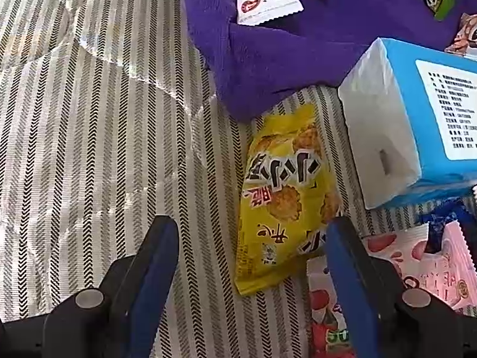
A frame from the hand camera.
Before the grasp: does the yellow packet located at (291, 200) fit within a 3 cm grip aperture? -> nope
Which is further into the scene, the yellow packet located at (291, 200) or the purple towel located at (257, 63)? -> purple towel
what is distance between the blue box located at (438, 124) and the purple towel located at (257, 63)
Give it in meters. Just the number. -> 0.106
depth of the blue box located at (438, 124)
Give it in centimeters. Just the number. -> 19.0
